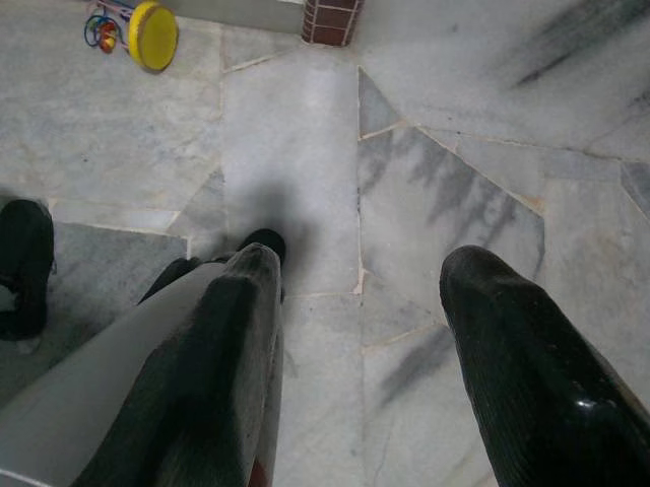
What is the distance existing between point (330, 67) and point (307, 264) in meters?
0.30

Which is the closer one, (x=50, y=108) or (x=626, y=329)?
(x=50, y=108)

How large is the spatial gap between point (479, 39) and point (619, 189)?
0.34 meters

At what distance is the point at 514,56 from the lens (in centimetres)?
66.4

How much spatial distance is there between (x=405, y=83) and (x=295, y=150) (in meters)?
0.20

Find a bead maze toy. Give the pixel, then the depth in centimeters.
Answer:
(138, 29), 52.6 centimeters

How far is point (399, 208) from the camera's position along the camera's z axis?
25.66 inches

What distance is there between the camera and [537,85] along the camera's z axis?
2.198 feet

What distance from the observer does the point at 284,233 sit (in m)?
0.63

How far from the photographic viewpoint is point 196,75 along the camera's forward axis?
2.021 feet

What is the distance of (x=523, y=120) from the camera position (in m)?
0.67

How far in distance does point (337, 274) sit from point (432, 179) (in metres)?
0.21

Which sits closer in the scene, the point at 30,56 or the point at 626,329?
the point at 30,56

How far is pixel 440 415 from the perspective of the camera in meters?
0.67

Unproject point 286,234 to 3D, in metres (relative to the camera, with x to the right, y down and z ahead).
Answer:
(-0.057, -0.005, 0.635)

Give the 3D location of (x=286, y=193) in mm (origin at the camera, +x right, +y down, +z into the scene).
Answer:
(-56, -68, 633)

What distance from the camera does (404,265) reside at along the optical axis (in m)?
0.65
